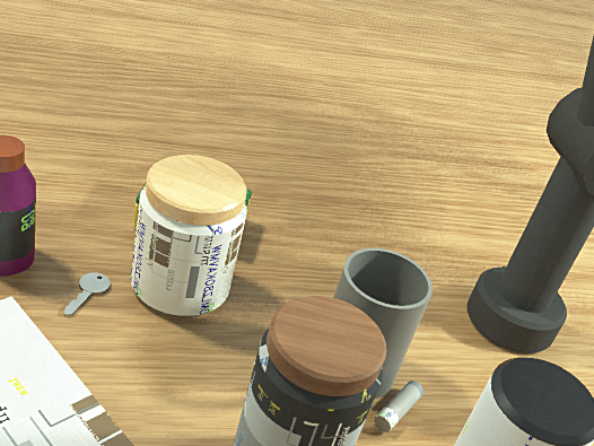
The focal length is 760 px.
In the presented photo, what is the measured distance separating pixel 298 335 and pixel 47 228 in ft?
1.071

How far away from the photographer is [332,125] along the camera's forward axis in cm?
91.8

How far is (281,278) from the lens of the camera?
669mm

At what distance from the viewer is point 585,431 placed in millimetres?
427

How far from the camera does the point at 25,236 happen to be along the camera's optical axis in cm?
58.8

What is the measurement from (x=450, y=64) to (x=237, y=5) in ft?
1.098

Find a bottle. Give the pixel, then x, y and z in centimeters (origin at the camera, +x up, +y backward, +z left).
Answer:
[3,208], at (1.1, -56.0, 21.6)

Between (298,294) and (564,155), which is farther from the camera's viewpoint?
(298,294)

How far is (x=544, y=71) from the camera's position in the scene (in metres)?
1.221

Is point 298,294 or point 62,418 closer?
point 62,418

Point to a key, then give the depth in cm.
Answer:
(88,289), 60.1 cm

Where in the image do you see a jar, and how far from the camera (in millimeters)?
(188,234), 550 millimeters

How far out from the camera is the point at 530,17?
1434 mm

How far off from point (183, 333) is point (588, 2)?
1.344m

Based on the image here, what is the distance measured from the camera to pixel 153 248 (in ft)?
1.861

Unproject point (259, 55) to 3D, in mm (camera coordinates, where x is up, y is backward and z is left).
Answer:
(226, -1035, 51)

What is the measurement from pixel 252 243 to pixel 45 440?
0.895ft

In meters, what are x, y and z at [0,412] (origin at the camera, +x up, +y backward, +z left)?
(-0.124, -0.497, 0.194)

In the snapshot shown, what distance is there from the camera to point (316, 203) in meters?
0.776

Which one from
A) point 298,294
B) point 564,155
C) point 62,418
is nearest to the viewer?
point 62,418
